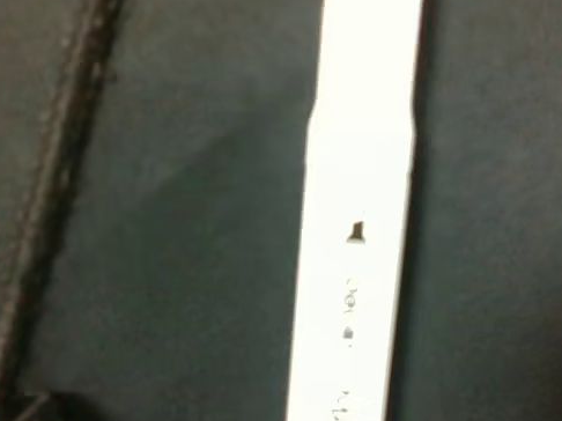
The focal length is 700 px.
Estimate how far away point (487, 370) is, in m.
0.125
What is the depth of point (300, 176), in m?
0.117
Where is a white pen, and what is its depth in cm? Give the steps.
Location: (357, 267)
Opposite edges: (298, 262), (401, 269)
Size in the image = sqrt((401 - 298)^2 + (269 - 262)^2) = 103 px
Real size: about 1.6 cm
Distance from the camera = focal length * real size / size in the image = 700 * 1.6 / 103 = 10.9 cm
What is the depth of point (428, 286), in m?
0.122
